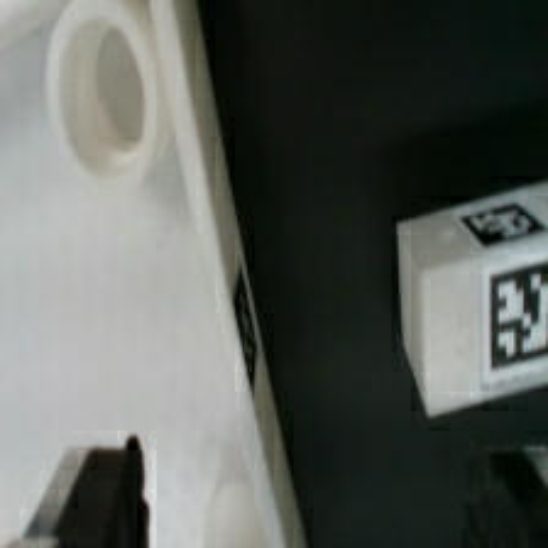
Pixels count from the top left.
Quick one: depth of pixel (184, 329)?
156 mm
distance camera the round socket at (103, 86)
137 mm
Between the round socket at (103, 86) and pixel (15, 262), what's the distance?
57 mm
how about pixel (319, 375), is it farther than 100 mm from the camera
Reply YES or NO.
YES
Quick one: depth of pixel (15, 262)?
154 mm
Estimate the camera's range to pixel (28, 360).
163 mm
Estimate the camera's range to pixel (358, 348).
159 mm
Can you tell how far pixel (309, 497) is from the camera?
174 mm
